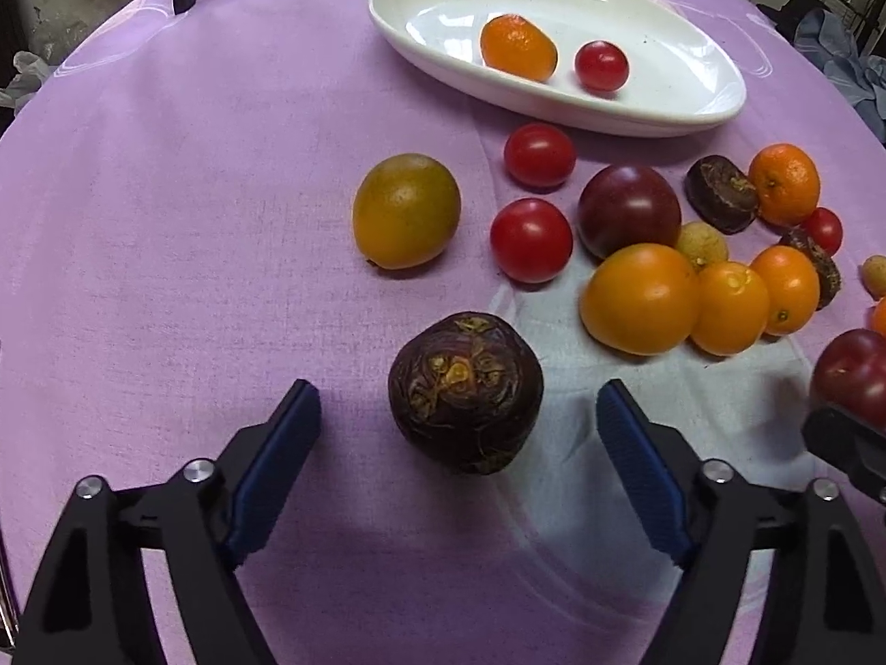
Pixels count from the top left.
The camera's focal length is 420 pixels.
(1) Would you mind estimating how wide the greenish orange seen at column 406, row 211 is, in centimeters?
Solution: 3.7 cm
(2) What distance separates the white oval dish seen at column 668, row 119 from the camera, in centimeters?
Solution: 16.2 cm
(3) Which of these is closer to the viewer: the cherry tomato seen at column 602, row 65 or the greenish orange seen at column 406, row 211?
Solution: the greenish orange
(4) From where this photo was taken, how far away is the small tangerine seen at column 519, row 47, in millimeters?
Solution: 189 mm
